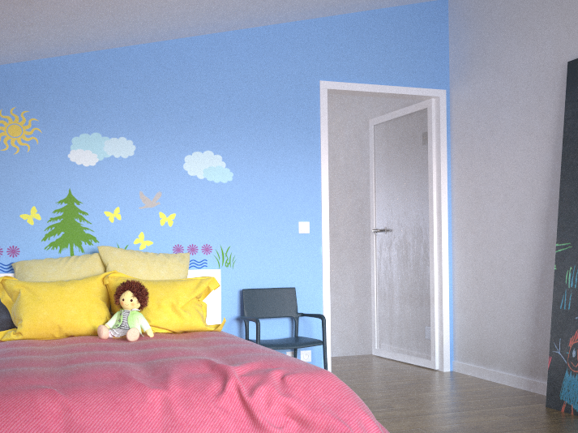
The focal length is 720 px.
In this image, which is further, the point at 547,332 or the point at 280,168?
the point at 280,168

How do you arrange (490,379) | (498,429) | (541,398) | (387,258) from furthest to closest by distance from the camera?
(387,258) → (490,379) → (541,398) → (498,429)

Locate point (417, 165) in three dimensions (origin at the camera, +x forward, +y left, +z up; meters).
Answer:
(5.71, -1.02, 0.40)

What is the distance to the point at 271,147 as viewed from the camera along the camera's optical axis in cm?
500

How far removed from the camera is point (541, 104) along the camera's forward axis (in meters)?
4.55

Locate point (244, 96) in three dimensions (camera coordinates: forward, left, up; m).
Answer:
(4.95, 0.31, 0.82)

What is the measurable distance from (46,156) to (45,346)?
4.65 feet

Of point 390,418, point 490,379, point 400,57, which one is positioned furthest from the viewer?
point 400,57

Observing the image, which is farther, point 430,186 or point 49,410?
point 430,186

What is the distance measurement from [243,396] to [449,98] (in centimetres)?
357

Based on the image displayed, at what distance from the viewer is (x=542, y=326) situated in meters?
4.50

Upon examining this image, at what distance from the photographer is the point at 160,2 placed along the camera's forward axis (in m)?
3.95

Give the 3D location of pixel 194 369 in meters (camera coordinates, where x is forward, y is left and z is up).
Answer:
(2.79, 0.37, -0.60)

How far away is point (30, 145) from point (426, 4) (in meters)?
3.05

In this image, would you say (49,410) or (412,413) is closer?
(49,410)

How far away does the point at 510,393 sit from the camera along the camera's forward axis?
4520 mm

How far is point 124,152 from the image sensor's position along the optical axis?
15.2ft

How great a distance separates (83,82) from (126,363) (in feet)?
7.56

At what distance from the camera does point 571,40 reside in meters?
4.32

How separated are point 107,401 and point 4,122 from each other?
252 centimetres

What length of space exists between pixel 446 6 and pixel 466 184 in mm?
1388

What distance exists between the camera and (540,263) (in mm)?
4532

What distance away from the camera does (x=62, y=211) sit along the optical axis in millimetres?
4483
